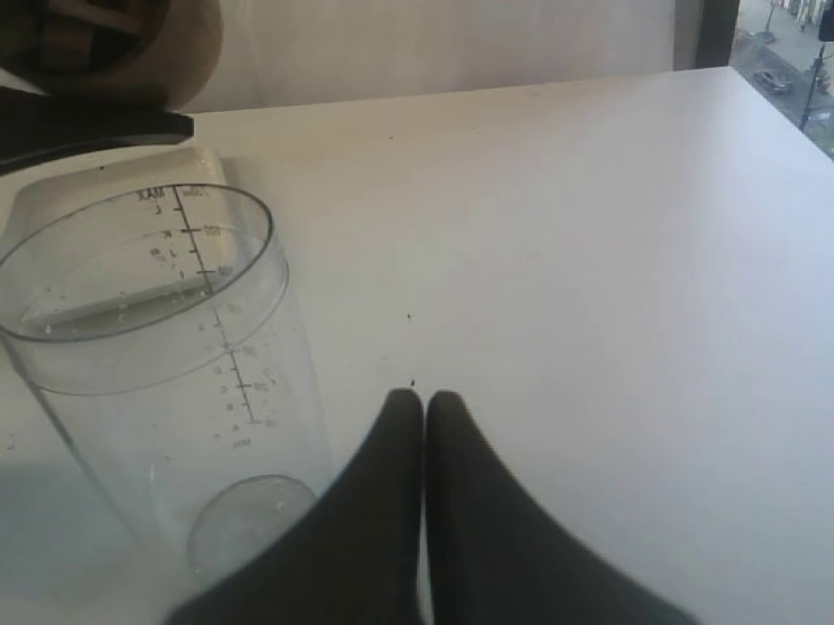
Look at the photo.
Say how far the tool tip is from the measuring cup located at 157,353. Answer in cm. Round it. Number only.
11

